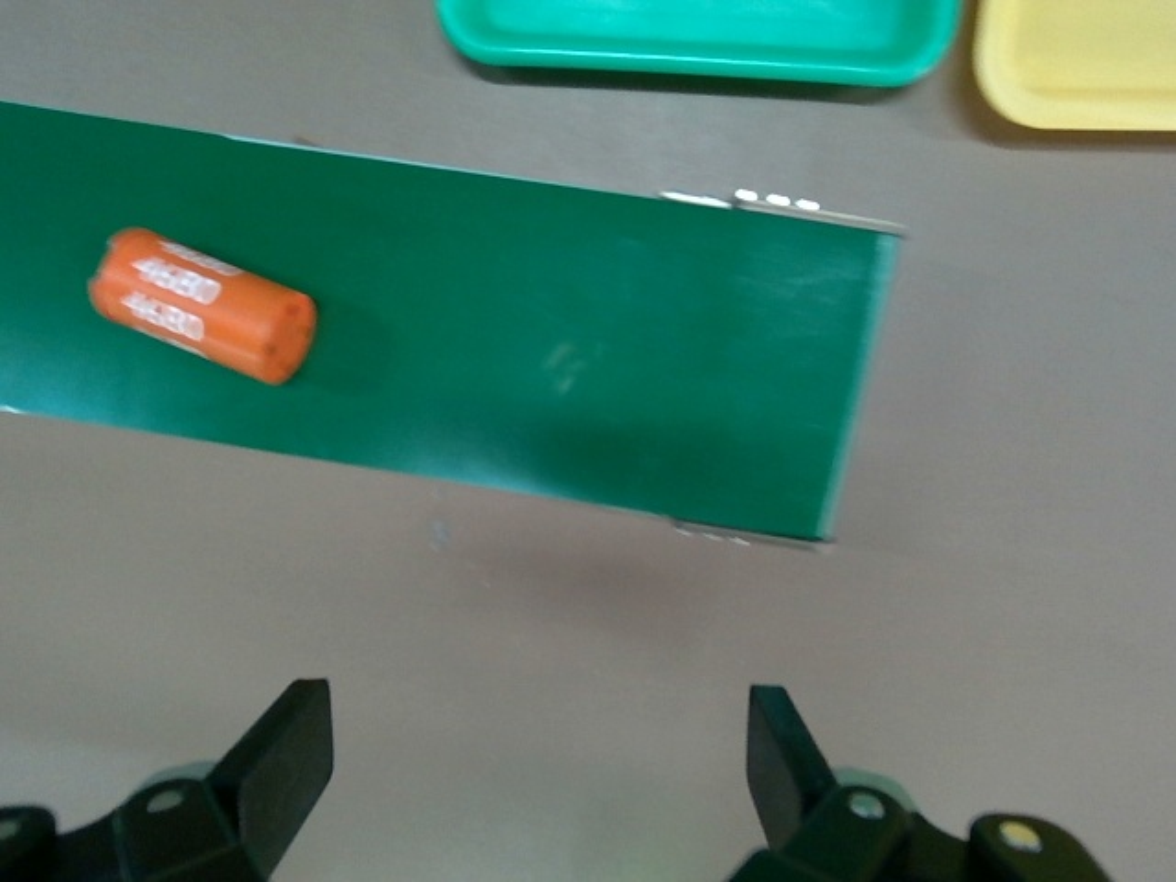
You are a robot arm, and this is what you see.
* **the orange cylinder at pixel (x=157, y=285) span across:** 4.3 centimetres
